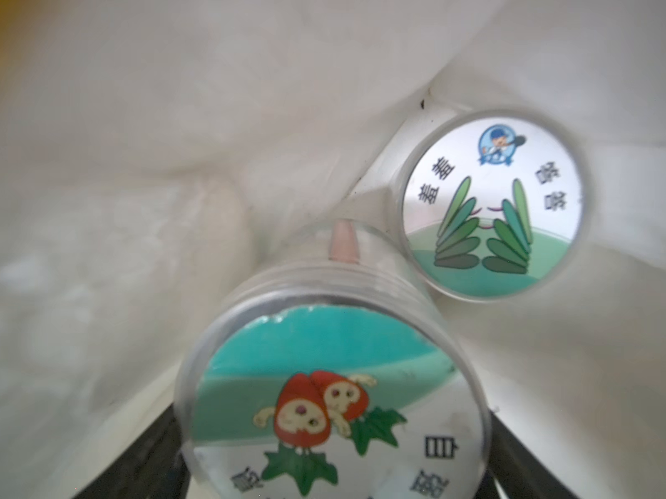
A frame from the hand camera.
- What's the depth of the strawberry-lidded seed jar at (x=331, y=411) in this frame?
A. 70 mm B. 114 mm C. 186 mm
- A. 70 mm
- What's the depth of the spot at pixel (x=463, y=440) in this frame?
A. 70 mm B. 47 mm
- A. 70 mm
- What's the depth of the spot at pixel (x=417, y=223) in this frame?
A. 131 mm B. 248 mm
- A. 131 mm
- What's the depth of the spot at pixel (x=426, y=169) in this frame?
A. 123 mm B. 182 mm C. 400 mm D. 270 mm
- A. 123 mm
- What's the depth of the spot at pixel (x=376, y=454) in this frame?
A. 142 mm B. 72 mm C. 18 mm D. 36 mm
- B. 72 mm
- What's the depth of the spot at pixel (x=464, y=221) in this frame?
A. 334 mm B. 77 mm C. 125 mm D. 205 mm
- C. 125 mm
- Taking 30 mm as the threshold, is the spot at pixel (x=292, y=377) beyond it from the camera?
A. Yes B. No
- A. Yes
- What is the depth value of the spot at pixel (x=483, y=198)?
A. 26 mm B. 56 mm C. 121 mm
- C. 121 mm
